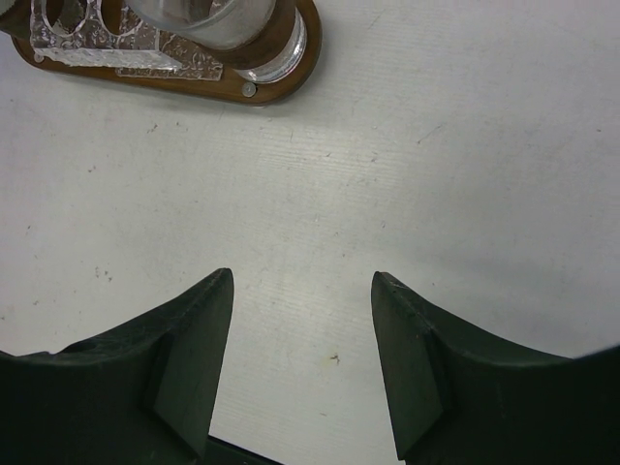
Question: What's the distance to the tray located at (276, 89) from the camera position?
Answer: 29.1 centimeters.

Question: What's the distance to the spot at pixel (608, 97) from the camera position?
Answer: 25.7 centimeters.

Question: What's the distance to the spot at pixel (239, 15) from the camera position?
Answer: 19.7 centimeters.

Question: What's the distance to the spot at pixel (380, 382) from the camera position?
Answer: 30.5 centimeters.

